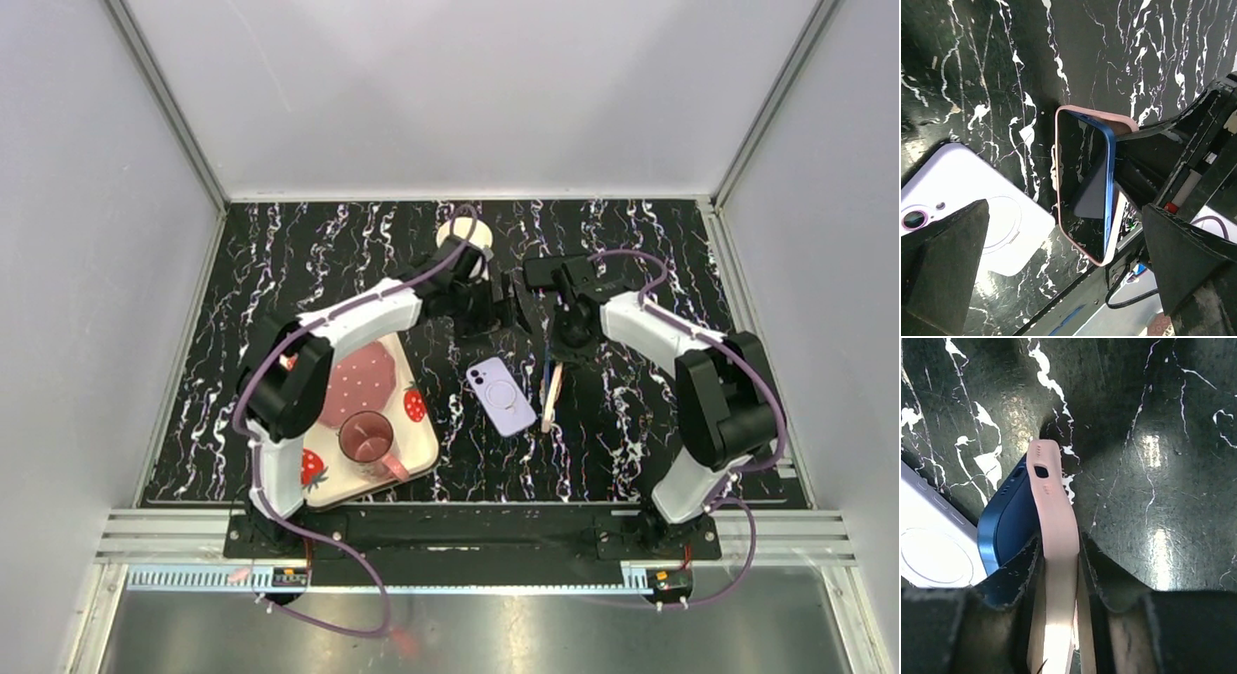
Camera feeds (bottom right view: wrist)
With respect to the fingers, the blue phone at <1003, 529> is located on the left.
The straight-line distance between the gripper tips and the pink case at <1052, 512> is 4.2 centimeters.
